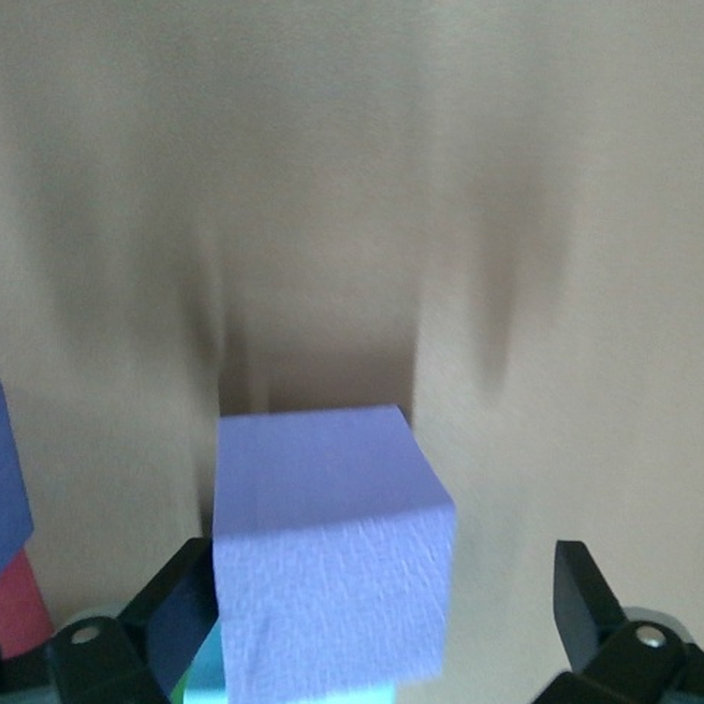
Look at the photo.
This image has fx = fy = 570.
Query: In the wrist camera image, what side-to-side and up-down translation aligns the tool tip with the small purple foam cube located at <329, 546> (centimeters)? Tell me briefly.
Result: Move 1.1 cm left and 2.2 cm up.
